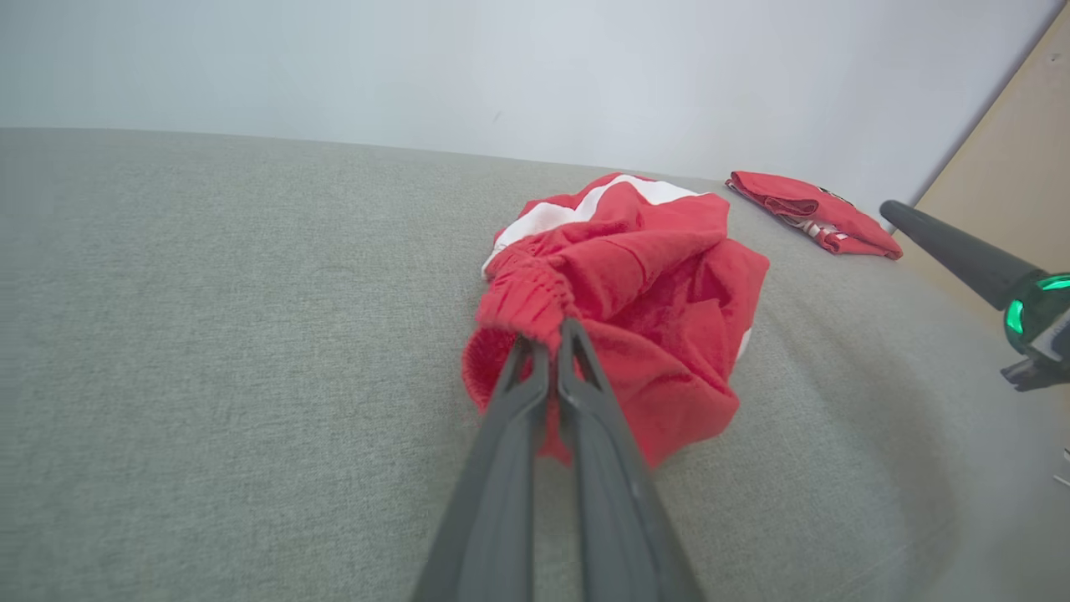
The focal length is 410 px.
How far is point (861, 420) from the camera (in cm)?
26.5
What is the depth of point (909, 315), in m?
0.40
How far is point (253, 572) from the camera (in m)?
0.13
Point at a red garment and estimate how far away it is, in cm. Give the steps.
Pixel: (845, 231)
Endpoints: (755, 173), (883, 255)
Size in the image = sqrt((883 - 755)^2 + (255 - 173)^2) = 152 px
Real size ≈ 19.1 cm
Distance = focal length * real size / size in the image = 410 * 19.1 / 152 = 51.5 cm
